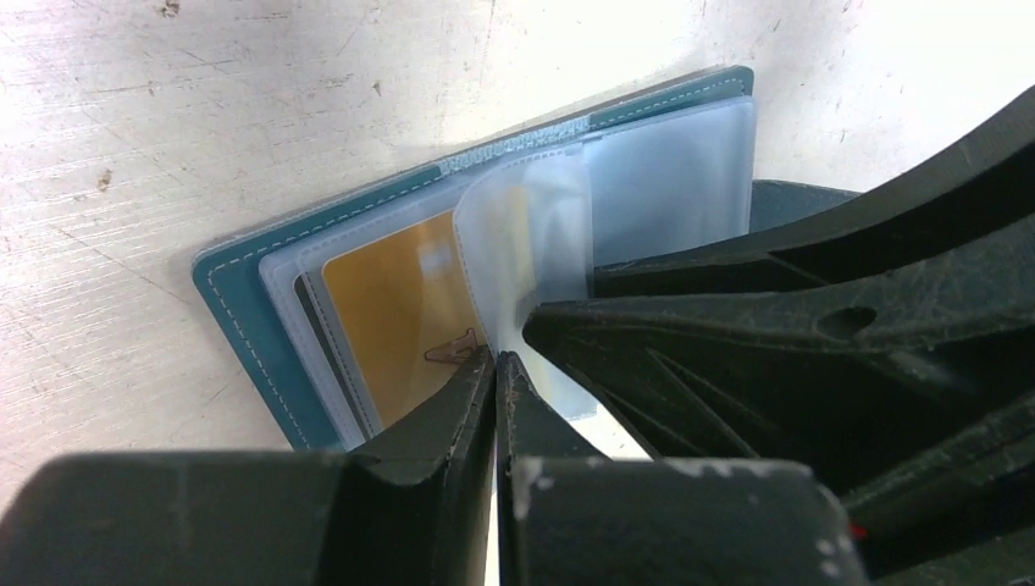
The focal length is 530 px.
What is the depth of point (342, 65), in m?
0.109
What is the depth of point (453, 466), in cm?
7.1
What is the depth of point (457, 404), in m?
0.099
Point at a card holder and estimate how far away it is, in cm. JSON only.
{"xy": [231, 280], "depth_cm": 11.3}
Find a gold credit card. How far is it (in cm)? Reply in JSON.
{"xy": [397, 286], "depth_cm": 13.3}
